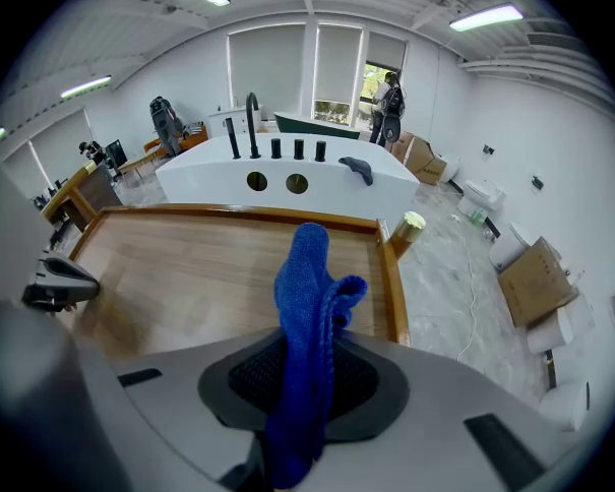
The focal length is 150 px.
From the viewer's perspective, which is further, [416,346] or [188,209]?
[416,346]

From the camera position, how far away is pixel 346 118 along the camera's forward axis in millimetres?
2746

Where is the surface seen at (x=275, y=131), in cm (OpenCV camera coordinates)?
(-68.1, -250.9, 293.6)

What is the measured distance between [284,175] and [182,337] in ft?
2.36

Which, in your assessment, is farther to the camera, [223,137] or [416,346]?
[223,137]

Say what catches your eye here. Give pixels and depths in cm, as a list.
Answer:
- blue cloth [307, 290]: 9.7 cm

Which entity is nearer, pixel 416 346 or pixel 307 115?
pixel 416 346

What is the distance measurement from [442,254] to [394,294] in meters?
1.50

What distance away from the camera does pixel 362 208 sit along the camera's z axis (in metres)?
0.77

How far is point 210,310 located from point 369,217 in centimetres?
82.3

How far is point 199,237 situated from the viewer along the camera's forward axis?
0.17 meters

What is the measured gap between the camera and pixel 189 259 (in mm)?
151

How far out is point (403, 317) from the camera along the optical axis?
0.10 meters

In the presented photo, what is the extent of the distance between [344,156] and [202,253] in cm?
80.7

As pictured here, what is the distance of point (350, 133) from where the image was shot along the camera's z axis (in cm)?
178.2

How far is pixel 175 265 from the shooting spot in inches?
5.72

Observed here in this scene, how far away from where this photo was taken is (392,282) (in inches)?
4.90

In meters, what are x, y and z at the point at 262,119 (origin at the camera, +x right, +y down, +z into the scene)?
(-0.968, -2.784, 2.805)
